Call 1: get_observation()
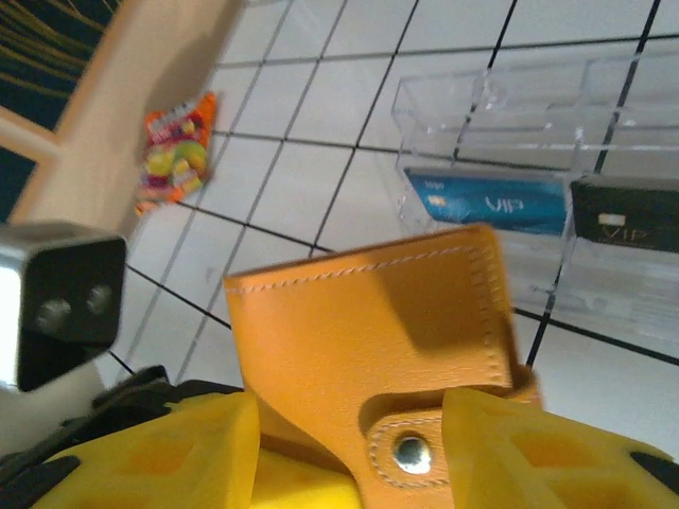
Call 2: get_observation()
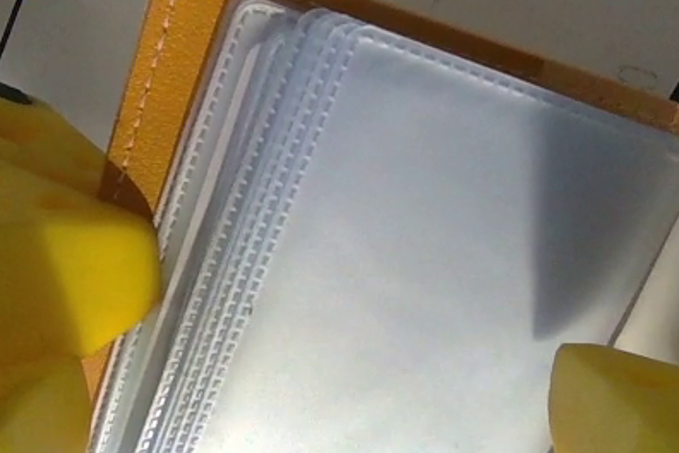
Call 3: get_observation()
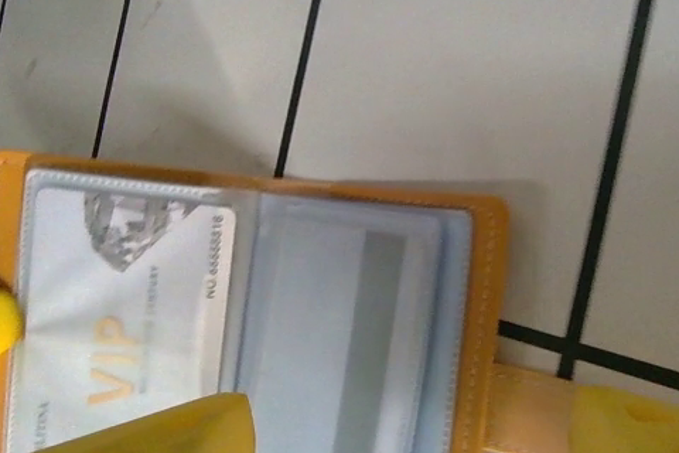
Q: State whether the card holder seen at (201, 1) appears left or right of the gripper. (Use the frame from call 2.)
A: left
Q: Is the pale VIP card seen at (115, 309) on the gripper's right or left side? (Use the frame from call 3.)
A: left
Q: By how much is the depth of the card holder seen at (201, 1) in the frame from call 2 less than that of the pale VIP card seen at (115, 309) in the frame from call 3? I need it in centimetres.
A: 7.4
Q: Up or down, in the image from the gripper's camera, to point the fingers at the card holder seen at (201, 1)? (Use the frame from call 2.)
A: up
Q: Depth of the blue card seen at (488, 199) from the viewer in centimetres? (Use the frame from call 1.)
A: 23.8
